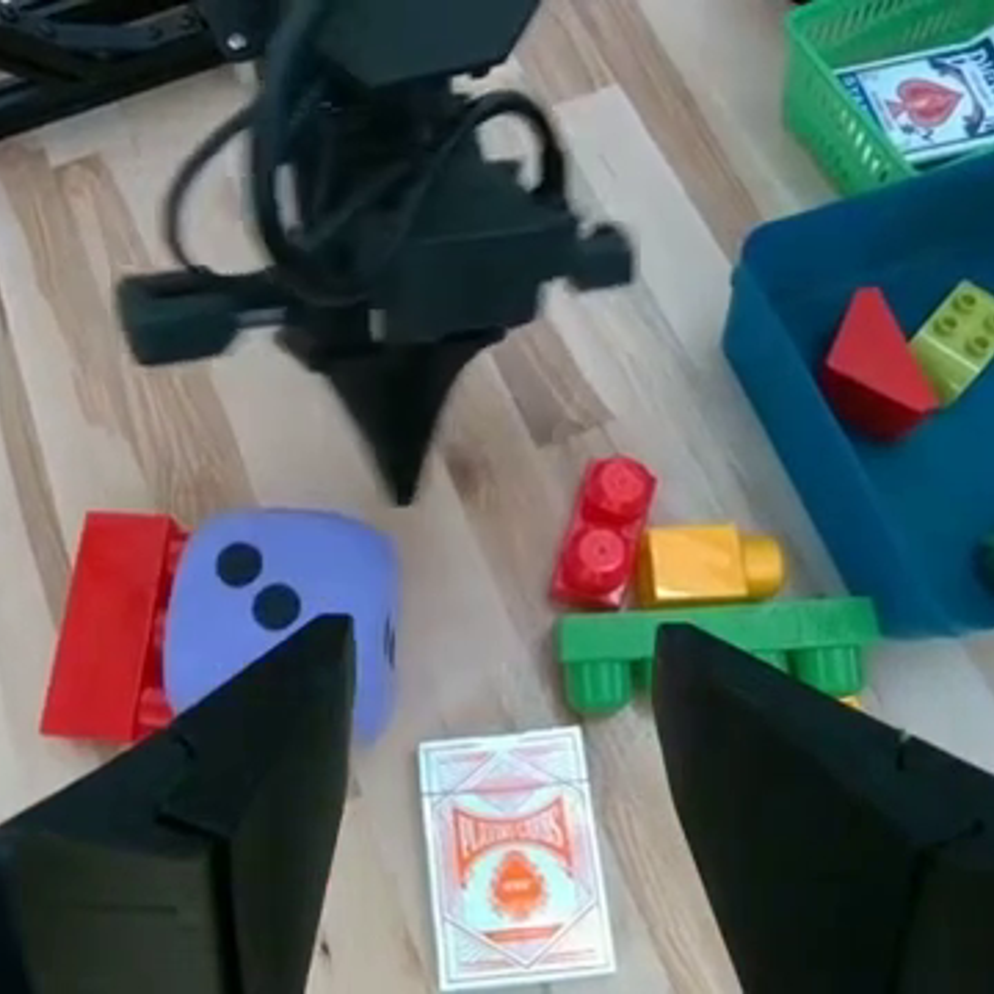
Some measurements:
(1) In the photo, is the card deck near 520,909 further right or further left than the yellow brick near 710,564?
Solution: left
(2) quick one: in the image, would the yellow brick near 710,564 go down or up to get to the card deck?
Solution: down
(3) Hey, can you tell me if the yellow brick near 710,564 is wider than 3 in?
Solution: No.
